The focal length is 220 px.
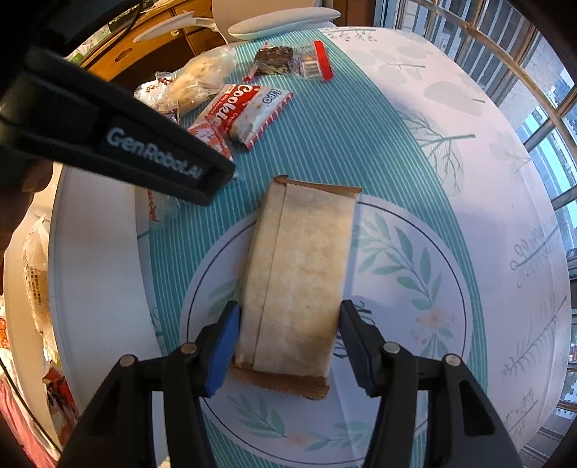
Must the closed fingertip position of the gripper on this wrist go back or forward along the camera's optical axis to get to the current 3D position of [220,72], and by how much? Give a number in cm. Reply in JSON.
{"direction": "forward", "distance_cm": 2.0}

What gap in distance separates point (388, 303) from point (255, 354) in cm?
8.0

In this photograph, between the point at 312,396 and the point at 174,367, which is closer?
the point at 174,367

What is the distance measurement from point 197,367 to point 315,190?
0.105 metres

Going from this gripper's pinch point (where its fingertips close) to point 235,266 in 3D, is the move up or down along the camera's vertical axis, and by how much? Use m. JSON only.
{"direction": "up", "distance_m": 0.025}

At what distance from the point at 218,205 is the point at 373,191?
0.337 feet

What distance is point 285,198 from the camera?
0.122 metres

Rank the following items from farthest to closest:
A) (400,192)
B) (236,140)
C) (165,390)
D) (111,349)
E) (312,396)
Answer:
(236,140) → (400,192) → (312,396) → (111,349) → (165,390)

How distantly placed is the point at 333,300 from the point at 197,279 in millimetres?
85

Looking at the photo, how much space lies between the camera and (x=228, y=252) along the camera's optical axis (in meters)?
0.135

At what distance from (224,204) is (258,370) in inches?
4.14

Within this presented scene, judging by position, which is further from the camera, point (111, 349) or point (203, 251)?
point (203, 251)

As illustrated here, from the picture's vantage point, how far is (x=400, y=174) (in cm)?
13.4

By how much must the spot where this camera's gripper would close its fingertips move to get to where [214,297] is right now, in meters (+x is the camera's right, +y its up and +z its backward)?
(-0.047, 0.006, 0.000)

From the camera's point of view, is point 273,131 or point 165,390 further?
point 273,131

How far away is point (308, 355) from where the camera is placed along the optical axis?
10.5 centimetres

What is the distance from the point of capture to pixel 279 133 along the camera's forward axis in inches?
5.94

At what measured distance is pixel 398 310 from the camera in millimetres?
116

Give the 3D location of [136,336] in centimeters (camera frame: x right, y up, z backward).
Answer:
(-9.1, -5.3, -10.1)

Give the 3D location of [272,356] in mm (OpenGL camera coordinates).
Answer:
(-9, -56, -105)

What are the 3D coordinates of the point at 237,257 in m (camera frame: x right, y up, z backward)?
(-0.032, -0.006, -0.133)

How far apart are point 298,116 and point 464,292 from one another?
0.178 metres

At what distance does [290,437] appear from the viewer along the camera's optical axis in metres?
0.104

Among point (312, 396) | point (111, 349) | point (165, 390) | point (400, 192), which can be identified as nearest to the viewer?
point (165, 390)

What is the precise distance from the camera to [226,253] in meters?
0.135

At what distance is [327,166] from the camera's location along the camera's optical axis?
14.0 centimetres

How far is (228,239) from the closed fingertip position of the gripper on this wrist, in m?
0.058
